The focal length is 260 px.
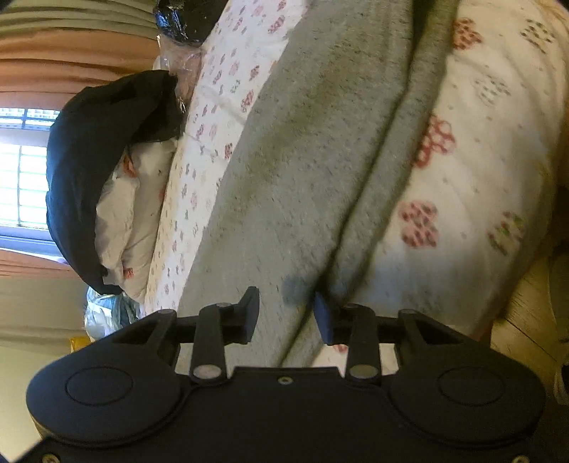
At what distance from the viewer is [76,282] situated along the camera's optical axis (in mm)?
1275

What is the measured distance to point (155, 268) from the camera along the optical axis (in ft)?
2.245

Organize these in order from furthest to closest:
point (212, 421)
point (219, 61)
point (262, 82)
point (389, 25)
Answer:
point (219, 61)
point (262, 82)
point (389, 25)
point (212, 421)

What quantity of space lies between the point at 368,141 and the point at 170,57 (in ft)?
2.348

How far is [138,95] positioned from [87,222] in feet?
1.195

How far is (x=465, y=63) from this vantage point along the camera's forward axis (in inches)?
3.74

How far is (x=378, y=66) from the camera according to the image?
0.126 metres

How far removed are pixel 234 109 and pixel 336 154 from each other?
23.1 cm

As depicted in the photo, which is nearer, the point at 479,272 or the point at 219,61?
the point at 479,272

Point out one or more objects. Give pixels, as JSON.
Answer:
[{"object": "wooden floor", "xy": [526, 313]}]

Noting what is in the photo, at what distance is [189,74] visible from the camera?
52.2cm

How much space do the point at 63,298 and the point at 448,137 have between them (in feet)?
6.643

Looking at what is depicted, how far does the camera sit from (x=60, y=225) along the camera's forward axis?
0.596m

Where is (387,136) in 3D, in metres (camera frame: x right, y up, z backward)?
(0.054, 0.053, -0.130)

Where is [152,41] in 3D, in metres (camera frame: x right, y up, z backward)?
(-0.661, 0.950, -0.908)

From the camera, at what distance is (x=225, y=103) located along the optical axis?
355 mm

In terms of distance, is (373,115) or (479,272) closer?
(479,272)

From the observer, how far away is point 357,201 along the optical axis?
148mm
